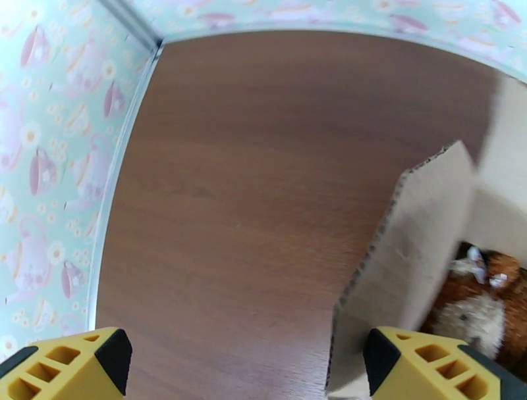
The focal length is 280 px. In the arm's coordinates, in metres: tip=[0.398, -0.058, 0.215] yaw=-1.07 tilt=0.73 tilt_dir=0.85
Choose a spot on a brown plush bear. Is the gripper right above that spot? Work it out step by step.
Brown plush bear: at (464, 310)
Spot straight below the gripper: (306, 289)
Gap right in the image ≈ 0.150 m
Gap up in the image ≈ -0.022 m
Image right, in the arm's axes = (cos(yaw), sin(yaw)) = (cos(-1.07), sin(-1.07)) = (0.480, -0.877)
Image up, in the arm's axes = (-sin(yaw), cos(yaw)) = (0.877, 0.480)
Move = gap right × image right + gap up × image up = 0.150 × (0.480, -0.877) + (-0.022) × (0.877, 0.480) = (0.053, -0.142) m
New position = tip + move = (0.398, -0.058) + (0.053, -0.142) = (0.451, -0.200) m
Distance to move = √(0.053² + (-0.142)²) = 0.152 m
Lined up (within 0.02 m)? 0.152 ≥ 0.02, so no
